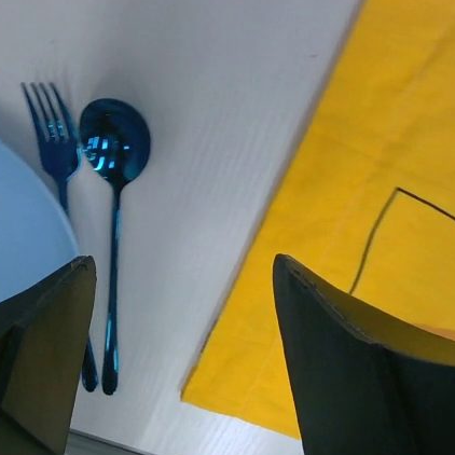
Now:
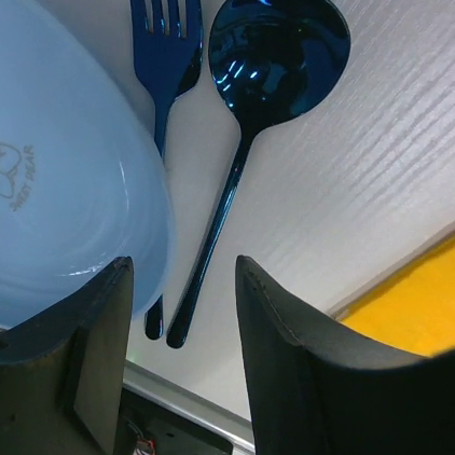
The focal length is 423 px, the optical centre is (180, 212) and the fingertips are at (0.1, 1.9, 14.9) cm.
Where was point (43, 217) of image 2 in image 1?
out of view
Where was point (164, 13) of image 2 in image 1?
[53, 128]
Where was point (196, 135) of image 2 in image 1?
[86, 199]
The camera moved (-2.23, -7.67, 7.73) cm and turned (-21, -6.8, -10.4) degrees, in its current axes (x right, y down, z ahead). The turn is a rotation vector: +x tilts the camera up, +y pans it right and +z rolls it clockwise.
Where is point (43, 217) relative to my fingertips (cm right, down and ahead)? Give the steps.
Match in image 1: out of view, so can't triangulate
Depth ≈ 21.5 cm
Right of the camera = (x − centre x) × depth / focal length = (43 − 180) × 21.5 / 423 = -7.0 cm
Down from the camera = (y − centre y) × depth / focal length = (217 − 212) × 21.5 / 423 = 0.3 cm
From the fingertips = (right, down, depth) − fingertips = (-7.0, 0.3, 21.5) − (0.1, 1.9, 14.9) = (-7.1, -1.6, 6.6) cm
Between the fingers? no
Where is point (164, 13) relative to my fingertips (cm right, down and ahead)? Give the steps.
Match in image 1: (53, 128)
Lens distortion: small
With the camera's turn undone = (53, 128) rotated by (21, 6.8, 10.4) degrees = (125, -70)
Parallax in y = -70 − 13 = -83 px
Pixels from centre = -70 − 212 = -282 px
Depth = (focal length × move down − pixels from centre × move ahead) / parallax = (423 × (-7.67) − (-282) × 7.73) / (-83) = (-3244.41 − (-2179.86)) / (-83) = -1064.55 / (-83) = 12.8 cm
Right of the camera = (x − centre x) × depth / focal length = (164 − 180) × 12.8 / 423 = -0.5 cm
Down from the camera = (y − centre y) × depth / focal length = (13 − 212) × 12.8 / 423 = -6.0 cm
From the fingertips = (right, down, depth) − fingertips = (-0.5, -6.0, 12.8) − (0.1, 1.9, 14.9) = (-0.6, -7.9, -2.1) cm
Between the fingers? no
